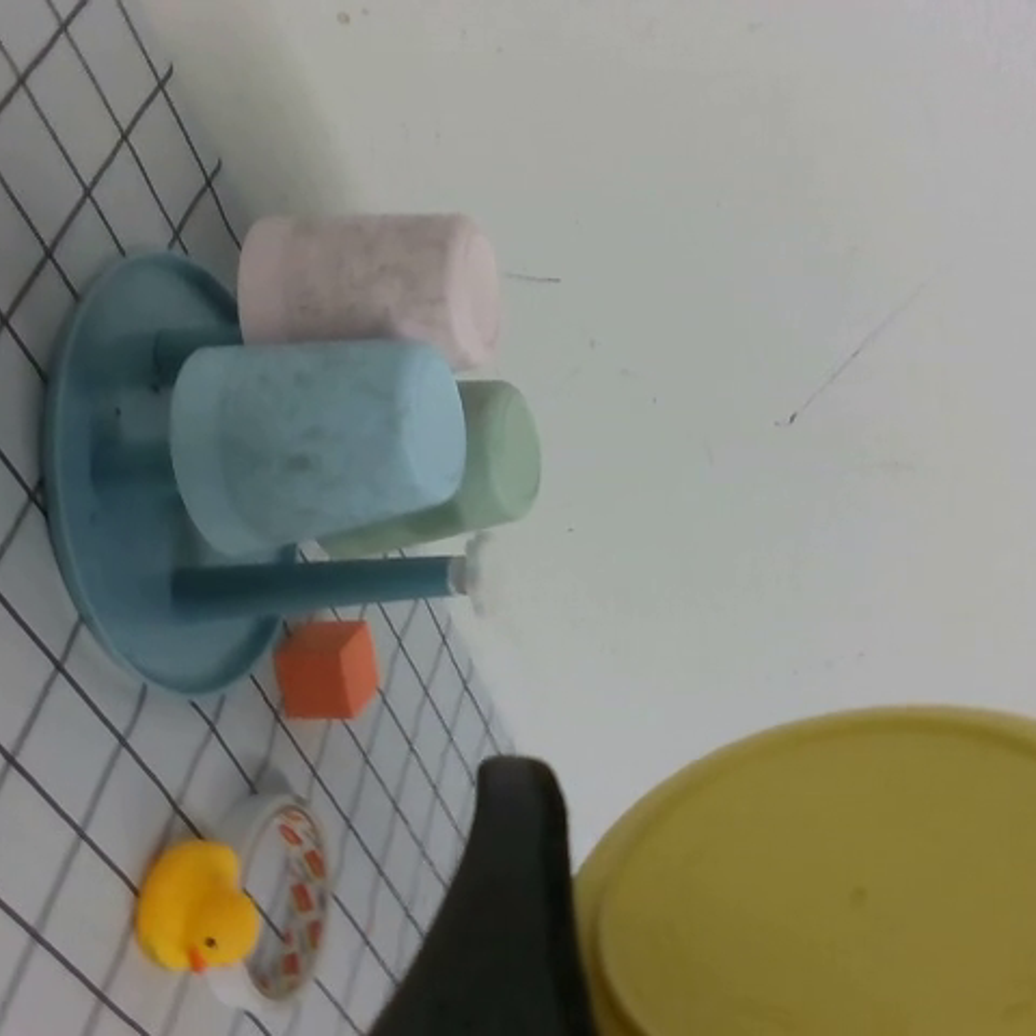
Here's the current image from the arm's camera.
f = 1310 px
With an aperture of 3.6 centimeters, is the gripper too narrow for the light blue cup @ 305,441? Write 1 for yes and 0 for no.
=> 1
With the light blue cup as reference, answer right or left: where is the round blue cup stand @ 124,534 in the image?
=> left
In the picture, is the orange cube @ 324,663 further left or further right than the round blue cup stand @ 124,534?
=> right
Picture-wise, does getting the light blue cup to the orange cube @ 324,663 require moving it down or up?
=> down
